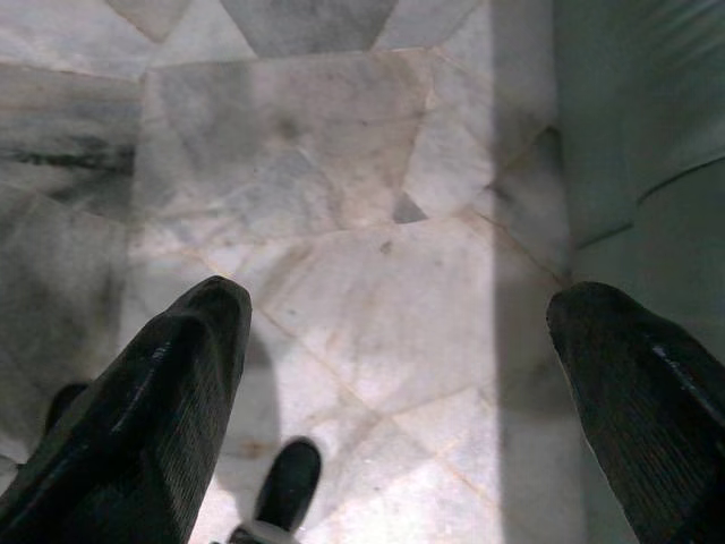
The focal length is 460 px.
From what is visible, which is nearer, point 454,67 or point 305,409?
point 305,409

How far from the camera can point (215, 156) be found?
74.2 cm

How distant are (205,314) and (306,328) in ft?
2.033

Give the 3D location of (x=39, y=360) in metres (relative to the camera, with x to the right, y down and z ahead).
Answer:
(-0.462, 0.132, 0.650)

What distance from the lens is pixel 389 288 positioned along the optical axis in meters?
0.720

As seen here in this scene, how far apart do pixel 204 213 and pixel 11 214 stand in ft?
0.937

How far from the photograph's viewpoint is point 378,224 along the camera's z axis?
743mm

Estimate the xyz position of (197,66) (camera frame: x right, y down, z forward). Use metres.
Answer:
(-0.282, -0.345, 0.780)

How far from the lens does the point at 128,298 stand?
681 millimetres

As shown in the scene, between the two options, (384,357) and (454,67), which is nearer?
(384,357)

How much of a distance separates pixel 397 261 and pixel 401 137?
0.220 meters

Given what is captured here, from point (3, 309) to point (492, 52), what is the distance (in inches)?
35.90

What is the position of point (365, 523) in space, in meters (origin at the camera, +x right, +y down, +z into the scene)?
(0.003, 0.362, 0.649)

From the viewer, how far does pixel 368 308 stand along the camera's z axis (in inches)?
27.93

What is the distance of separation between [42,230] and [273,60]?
18.15 inches

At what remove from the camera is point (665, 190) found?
44.0cm

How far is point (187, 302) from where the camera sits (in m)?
0.090

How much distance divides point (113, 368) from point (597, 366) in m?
0.081

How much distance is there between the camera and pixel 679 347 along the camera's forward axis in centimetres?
6.9

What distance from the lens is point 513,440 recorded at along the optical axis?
69.0cm
